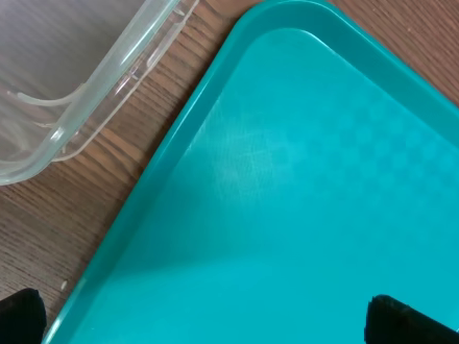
- distance from fingertips to the teal tray at (329, 194)? Tell me briefly.
- Looks like 16.9 cm.
